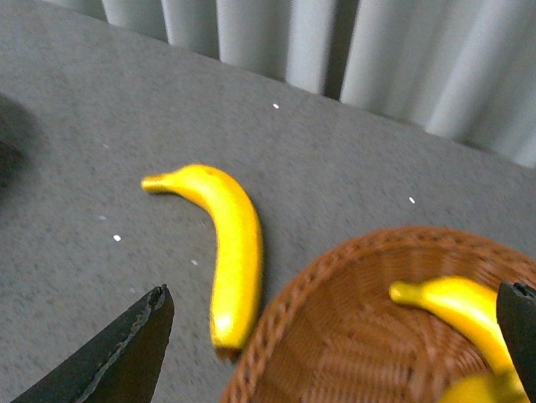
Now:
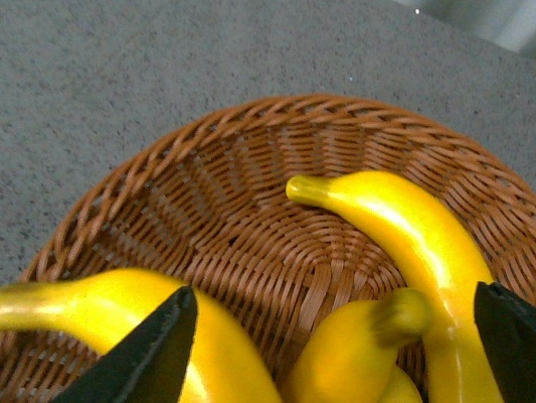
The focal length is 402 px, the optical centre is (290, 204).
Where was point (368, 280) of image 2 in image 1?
[456, 362]
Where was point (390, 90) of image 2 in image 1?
[443, 207]
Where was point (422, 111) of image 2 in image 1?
[471, 223]
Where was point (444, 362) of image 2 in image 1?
out of view
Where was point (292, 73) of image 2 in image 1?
[367, 198]
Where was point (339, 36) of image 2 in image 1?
[397, 167]
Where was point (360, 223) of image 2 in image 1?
[446, 317]
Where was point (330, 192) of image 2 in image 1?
[422, 295]
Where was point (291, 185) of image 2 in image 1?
[393, 291]
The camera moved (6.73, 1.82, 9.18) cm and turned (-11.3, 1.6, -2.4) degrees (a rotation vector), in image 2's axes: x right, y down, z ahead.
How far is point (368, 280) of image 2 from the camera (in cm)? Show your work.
In image 1: (456, 362)
Lens distortion: small
With the camera's turn undone = (456, 362) rotated by (11.3, -1.6, 2.4) degrees = (430, 281)
Parallax in x = 430 - 368 = 62 px
Pixels from centre = 430 - 290 = 140 px
Depth = (focal length × move right - pixels from centre × move ahead) / parallax = (402 × 6.73 - 140 × 9.18) / 62 = (2705.46 - 1285.2) / 62 = 1420.26 / 62 = 22.9 cm
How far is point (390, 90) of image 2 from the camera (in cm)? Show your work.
In image 1: (443, 207)
Lens distortion: small
With the camera's turn undone = (443, 207) rotated by (11.3, -1.6, 2.4) degrees = (434, 133)
Parallax in x = 434 - 390 = 44 px
Pixels from centre = 434 - 290 = 144 px
Depth = (focal length × move right - pixels from centre × move ahead) / parallax = (402 × 6.73 - 144 × 9.18) / 44 = (2705.46 - 1321.92) / 44 = 1383.54 / 44 = 31.4 cm
